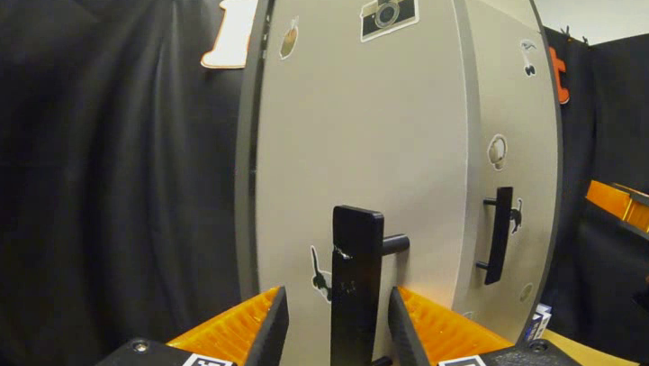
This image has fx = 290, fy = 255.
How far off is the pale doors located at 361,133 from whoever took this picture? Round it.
It's about 0.19 m away.
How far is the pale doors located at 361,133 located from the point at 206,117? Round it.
Close to 0.68 m.
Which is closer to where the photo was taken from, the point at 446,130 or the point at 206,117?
It looks like the point at 446,130 is nearer.
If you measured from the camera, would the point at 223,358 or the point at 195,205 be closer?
The point at 223,358 is the nearer one.
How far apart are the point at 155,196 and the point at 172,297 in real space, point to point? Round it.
About 0.36 m, straight-line.
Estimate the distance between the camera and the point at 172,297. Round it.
About 0.75 m from the camera.
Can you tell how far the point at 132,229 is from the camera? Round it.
Close to 0.66 m.
